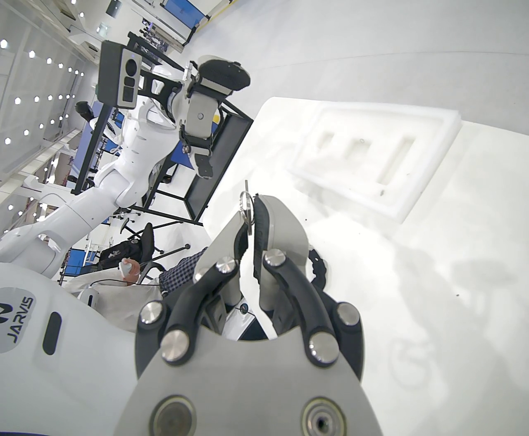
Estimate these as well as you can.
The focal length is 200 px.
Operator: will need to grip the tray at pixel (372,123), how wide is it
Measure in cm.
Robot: 21.2 cm
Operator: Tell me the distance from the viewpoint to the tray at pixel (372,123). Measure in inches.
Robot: 16.1 in
